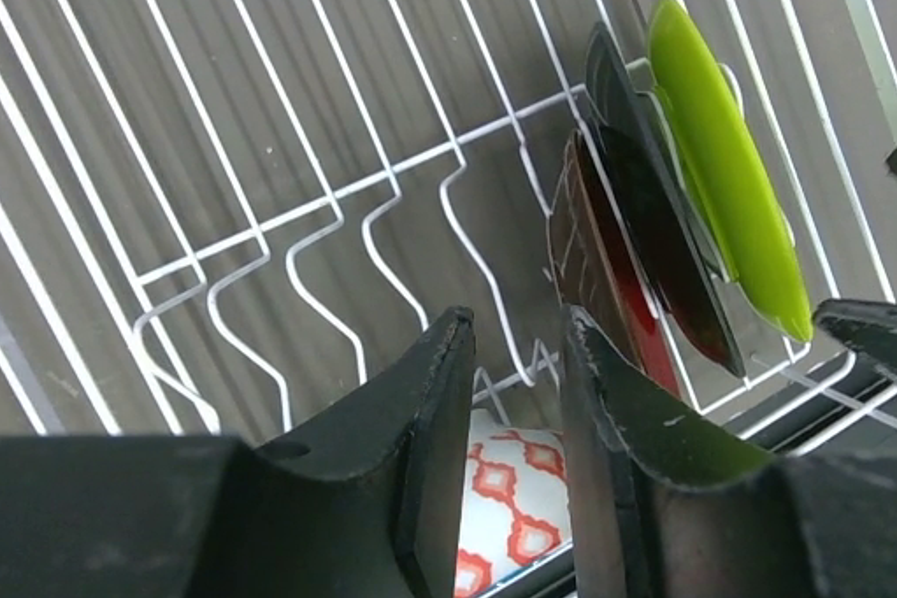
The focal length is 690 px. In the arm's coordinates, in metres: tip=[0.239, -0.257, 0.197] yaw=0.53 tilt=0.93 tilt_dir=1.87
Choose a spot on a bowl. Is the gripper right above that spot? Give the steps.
Bowl: pixel (509, 505)
Going straight down, the gripper lands at: (405, 285)
Gap right in the picture ≈ 0.018 m
Gap up in the picture ≈ -0.064 m
Picture right, in the arm's axes = (cos(yaw), sin(yaw)) = (cos(0.53), sin(0.53)) = (0.863, 0.506)
Picture up, in the arm's axes = (-sin(yaw), cos(yaw)) = (-0.506, 0.863)
Move = gap right × picture right + gap up × picture up = 0.018 × (0.863, 0.506) + (-0.064) × (-0.506, 0.863) = (0.048, -0.046) m
Target = tip + move = (0.239, -0.257) + (0.048, -0.046) = (0.287, -0.303) m
Distance to move = √(0.048² + (-0.046)²) = 0.066 m
Lined up (within 0.02 m)? 0.066 ≥ 0.02, so no
